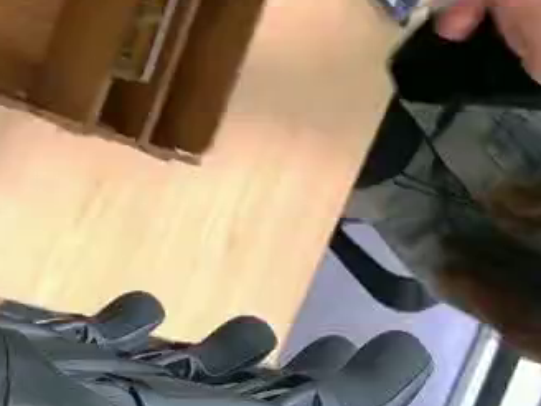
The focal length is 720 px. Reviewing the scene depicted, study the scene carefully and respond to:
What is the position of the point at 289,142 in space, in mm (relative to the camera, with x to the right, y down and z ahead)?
(16, -53, 622)

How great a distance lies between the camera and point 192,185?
1.799ft

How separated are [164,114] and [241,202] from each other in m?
0.242

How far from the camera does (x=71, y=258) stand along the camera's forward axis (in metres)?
0.482

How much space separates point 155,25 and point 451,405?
10.360 ft

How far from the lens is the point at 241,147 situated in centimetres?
57.8

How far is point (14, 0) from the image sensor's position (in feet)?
1.116

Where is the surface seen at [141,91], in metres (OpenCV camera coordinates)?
(-0.062, -0.054, 0.340)

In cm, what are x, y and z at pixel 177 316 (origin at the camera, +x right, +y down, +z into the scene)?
(-7.6, 9.2, 58.4)

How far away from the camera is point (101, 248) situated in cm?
50.0

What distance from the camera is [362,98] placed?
68.4 centimetres

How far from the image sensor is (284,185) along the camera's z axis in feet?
2.089

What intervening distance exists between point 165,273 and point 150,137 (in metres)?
0.213

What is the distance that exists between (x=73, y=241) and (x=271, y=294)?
247 mm

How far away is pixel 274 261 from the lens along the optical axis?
0.663 m

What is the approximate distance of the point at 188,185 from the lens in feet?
1.792

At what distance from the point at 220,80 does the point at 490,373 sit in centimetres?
319.5
